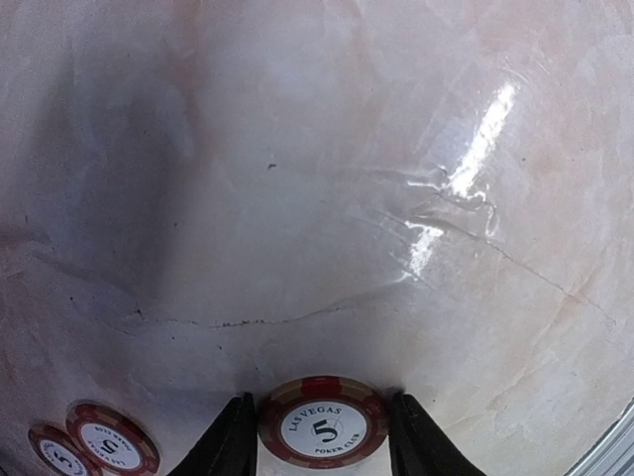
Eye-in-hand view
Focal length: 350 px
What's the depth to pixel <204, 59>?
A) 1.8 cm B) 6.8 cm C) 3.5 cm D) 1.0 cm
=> B
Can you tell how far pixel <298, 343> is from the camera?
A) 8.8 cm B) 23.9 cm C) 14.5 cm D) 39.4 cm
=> A
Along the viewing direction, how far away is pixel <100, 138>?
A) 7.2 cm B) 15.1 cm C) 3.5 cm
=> A
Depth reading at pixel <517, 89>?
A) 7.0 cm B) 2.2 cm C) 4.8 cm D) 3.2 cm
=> A
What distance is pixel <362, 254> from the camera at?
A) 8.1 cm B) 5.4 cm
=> A
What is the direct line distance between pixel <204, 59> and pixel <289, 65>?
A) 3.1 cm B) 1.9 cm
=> B
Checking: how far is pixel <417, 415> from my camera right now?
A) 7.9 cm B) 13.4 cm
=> A
